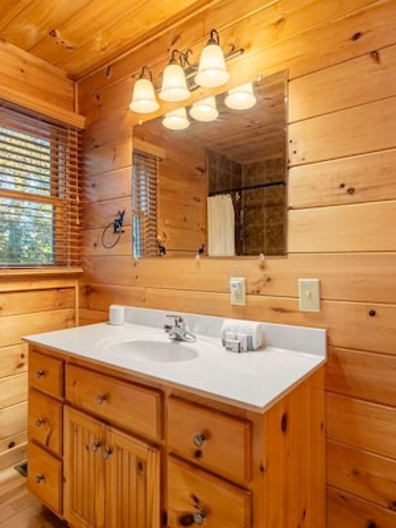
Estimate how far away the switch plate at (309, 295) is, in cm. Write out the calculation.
Endpoints: (309, 278), (309, 312)
True size ~ 12.5 cm
Size in the image = 312 - 278 = 34 px
Focal length ~ 350 px
Distance = focal length * true size / size in the image = 350 * 12.5 / 34 = 128.7 cm
